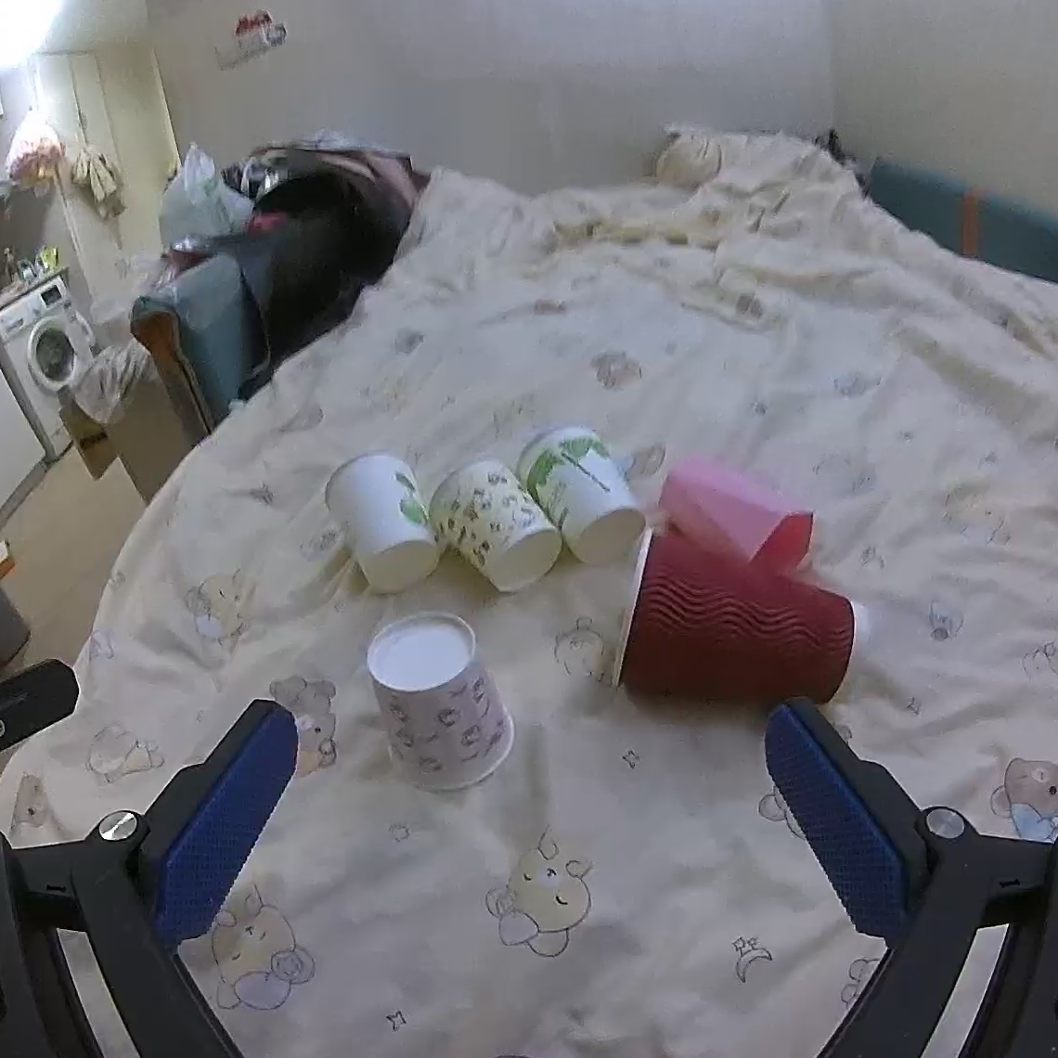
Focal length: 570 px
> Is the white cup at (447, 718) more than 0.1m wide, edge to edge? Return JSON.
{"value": false}
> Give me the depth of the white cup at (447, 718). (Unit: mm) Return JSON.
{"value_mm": 254}
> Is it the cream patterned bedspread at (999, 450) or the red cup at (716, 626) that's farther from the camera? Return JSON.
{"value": "cream patterned bedspread"}
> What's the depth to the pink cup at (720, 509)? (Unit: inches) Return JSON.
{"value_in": 13.8}
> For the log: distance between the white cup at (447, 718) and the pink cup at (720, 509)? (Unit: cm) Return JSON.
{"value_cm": 21.2}
